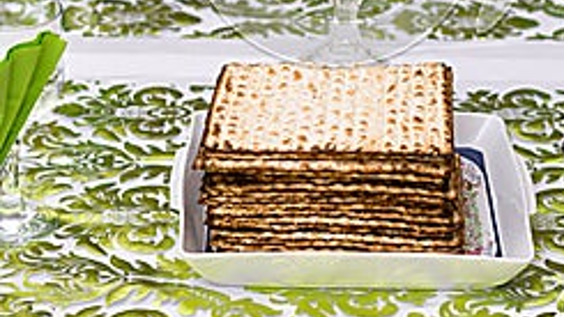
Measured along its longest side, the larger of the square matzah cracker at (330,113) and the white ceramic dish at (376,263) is the white ceramic dish.
